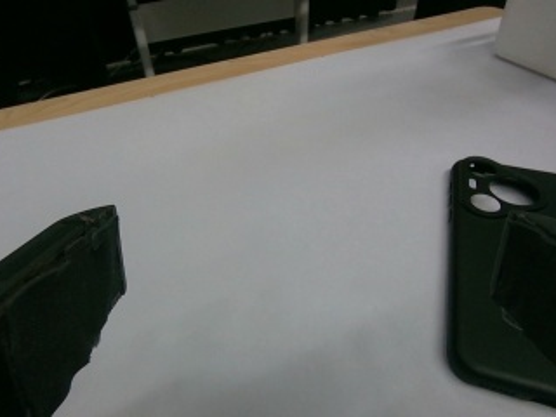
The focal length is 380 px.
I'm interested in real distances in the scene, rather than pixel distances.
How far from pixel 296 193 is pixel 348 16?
8.353ft

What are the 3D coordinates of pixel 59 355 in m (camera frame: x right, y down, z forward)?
(-0.037, 0.025, 0.063)

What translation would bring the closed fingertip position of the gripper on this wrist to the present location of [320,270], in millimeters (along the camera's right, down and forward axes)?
(16, 27, 100)

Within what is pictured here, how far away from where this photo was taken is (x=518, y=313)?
0.283ft

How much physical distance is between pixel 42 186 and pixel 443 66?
1.325 feet

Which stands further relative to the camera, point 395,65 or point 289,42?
point 289,42

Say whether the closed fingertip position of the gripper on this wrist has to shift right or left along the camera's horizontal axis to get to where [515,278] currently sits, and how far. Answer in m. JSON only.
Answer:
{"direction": "right", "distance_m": 0.046}

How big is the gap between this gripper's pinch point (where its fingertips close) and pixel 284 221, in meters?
0.128

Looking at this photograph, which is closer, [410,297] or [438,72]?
[410,297]

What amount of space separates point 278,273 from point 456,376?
0.098m

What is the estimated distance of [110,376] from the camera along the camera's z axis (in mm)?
170

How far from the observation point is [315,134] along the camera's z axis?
0.316 m

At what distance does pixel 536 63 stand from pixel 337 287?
0.352 metres

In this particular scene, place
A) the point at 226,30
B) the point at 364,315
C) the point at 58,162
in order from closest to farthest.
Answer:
the point at 364,315, the point at 58,162, the point at 226,30

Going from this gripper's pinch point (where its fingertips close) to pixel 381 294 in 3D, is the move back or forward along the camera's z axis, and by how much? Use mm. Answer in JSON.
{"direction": "forward", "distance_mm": 87}

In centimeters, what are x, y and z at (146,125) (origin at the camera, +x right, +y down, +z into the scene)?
(-11.6, -7.3, 33.1)

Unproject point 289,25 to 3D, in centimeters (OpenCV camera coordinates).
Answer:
(6.5, -106.2, 218.4)

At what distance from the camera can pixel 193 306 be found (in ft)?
0.644

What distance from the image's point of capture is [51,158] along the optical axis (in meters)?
0.296

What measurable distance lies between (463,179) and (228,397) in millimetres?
196

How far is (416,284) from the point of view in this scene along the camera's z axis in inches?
8.07

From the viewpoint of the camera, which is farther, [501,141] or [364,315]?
[501,141]

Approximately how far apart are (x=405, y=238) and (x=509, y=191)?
84 millimetres

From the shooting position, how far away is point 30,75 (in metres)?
1.705

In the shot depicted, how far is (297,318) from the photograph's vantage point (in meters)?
0.191

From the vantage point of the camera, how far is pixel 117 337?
18.3 centimetres

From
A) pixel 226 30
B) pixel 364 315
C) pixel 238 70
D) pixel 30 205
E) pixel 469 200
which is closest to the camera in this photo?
pixel 364 315
